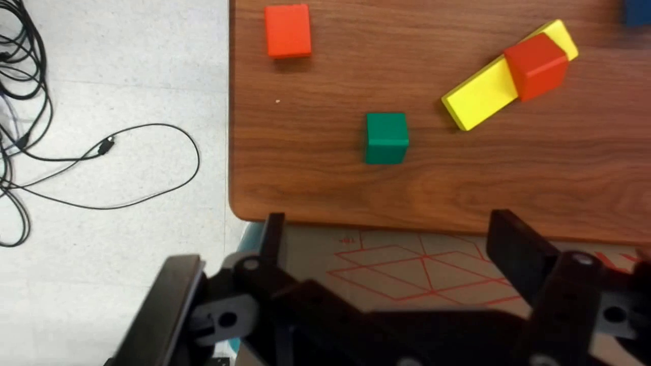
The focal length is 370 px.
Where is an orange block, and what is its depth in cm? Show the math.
Pixel: (286, 17)
Endpoints: (266, 32), (309, 29)
Apparent size = sqrt((309 - 266)^2 + (32 - 29)^2) = 43 px
True size: about 2.8 cm
Depth = focal length * true size / apparent size = 370 * 2.8 / 43 = 24.1 cm
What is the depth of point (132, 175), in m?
1.040
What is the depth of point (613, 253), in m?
0.306
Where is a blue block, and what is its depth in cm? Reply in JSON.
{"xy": [633, 16], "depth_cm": 25.6}
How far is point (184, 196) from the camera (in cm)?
106.0
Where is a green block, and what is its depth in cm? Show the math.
Pixel: (387, 135)
Endpoints: (387, 113), (387, 163)
Apparent size = 163 - 113 = 50 px
True size: about 3.8 cm
Depth = focal length * true size / apparent size = 370 * 3.8 / 50 = 28.1 cm
